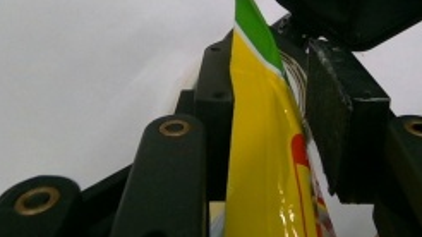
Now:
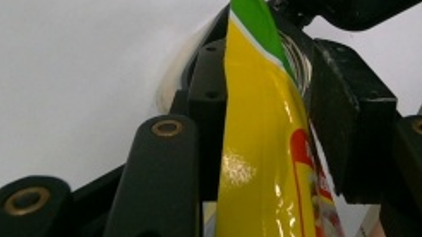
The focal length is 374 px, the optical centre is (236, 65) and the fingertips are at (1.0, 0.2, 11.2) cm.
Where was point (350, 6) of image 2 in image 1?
[351, 27]
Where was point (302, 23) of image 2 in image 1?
[306, 45]
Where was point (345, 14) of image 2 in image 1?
[347, 35]
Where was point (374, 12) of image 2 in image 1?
[375, 33]
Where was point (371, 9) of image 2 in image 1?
[371, 30]
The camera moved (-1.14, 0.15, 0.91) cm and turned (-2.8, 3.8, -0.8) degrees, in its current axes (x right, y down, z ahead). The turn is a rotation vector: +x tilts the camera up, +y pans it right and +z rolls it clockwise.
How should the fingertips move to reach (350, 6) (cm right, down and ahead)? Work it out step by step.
Match in image 1: (351, 27)
Lens distortion: small
Without the rotation = (351, 27) rotated by (2.8, -3.8, 0.8) degrees = (326, 11)
Parallax in x = 326 - 350 = -24 px
Pixels from centre = 326 - 236 = 90 px
Depth = (focal length × move right - pixels from centre × move ahead) / parallax = (374 × (-1.14) - 90 × 0.91) / (-24) = (-426.36 - 81.9) / (-24) = -508.26 / (-24) = 21.2 cm
Right of the camera = (x - centre x) × depth / focal length = (350 - 236) × 21.2 / 374 = 6.5 cm
Down from the camera = (y - centre y) × depth / focal length = (6 - 65) × 21.2 / 374 = -3.3 cm
Offset = (right, down, depth) - fingertips = (6.5, -3.3, 21.2) - (1.0, 0.2, 11.2) = (5.5, -3.5, 10.0) cm
Would the fingertips close on that exact spot? no
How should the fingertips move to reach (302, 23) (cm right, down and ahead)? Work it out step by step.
Match in image 1: (306, 45)
Lens distortion: small
Without the rotation = (306, 45) rotated by (2.8, -3.8, 0.8) degrees = (281, 28)
Parallax in x = 281 - 302 = -21 px
Pixels from centre = 281 - 236 = 45 px
Depth = (focal length × move right - pixels from centre × move ahead) / parallax = (374 × (-1.14) - 45 × 0.91) / (-21) = (-426.36 - 40.95) / (-21) = -467.31 / (-21) = 22.3 cm
Right of the camera = (x - centre x) × depth / focal length = (302 - 236) × 22.3 / 374 = 3.9 cm
Down from the camera = (y - centre y) × depth / focal length = (23 - 65) × 22.3 / 374 = -2.5 cm
Offset = (right, down, depth) - fingertips = (3.9, -2.5, 22.3) - (1.0, 0.2, 11.2) = (2.9, -2.7, 11.1) cm
Would the fingertips close on that exact spot? no
